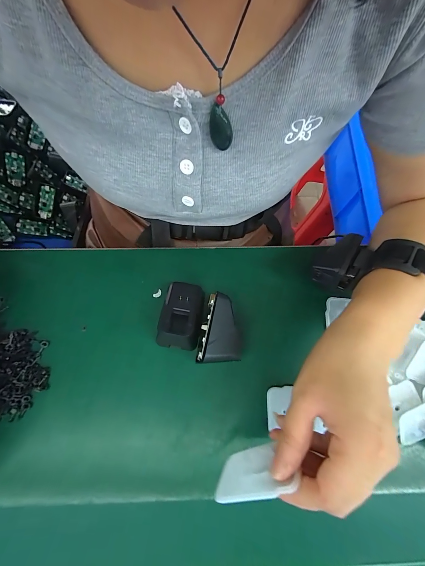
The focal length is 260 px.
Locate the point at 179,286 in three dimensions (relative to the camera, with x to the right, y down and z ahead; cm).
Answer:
(-3.5, 0.3, 27.1)

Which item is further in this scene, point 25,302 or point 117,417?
point 25,302

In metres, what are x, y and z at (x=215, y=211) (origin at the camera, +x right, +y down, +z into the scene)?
(0.002, -0.070, 0.251)

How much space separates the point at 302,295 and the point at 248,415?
0.14m

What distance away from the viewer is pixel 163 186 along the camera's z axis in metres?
0.22

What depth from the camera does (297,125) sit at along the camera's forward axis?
7.75 inches

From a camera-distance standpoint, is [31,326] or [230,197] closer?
[230,197]

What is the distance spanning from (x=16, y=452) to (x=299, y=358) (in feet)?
0.93

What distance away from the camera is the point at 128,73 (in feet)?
0.55

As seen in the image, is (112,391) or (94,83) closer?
(94,83)

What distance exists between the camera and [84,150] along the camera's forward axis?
0.688ft

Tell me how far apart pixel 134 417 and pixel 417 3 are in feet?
1.17

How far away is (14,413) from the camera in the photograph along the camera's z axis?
9.60 inches

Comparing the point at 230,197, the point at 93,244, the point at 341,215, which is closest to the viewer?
the point at 230,197

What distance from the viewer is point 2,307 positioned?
0.28 m

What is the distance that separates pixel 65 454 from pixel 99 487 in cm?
4.3

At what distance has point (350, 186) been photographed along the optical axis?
0.52 meters

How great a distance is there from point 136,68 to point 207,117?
0.173 feet

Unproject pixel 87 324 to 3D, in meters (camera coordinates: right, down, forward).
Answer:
(-0.139, 0.046, 0.283)

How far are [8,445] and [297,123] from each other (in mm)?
373

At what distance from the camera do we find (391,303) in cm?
19.0

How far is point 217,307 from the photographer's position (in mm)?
241

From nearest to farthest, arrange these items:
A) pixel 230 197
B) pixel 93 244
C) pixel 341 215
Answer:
1. pixel 230 197
2. pixel 93 244
3. pixel 341 215
